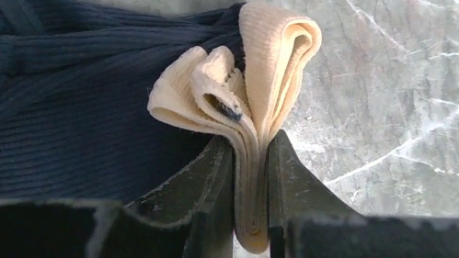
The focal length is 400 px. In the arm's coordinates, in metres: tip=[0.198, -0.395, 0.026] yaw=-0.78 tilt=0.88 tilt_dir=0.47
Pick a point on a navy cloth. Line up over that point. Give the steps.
Navy cloth: at (23, 69)
Spot straight below the gripper: (245, 130)
Offset right in the image ≈ -0.072 m
Offset up in the image ≈ 0.026 m
Image right, in the arm's axes = (cos(yaw), sin(yaw)) = (cos(-0.78), sin(-0.78)) = (0.711, -0.703)
Image up, in the arm's axes = (-sin(yaw), cos(yaw)) = (0.703, 0.711)
Move = offset right × image right + offset up × image up = -0.072 × (0.711, -0.703) + 0.026 × (0.703, 0.711) = (-0.033, 0.069) m
Target = tip + move = (0.198, -0.395) + (-0.033, 0.069) = (0.165, -0.326) m
Length of the move = √((-0.033)² + 0.069²) = 0.076 m
Already lined up (within 0.02 m)? 0.076 ≥ 0.02, so no
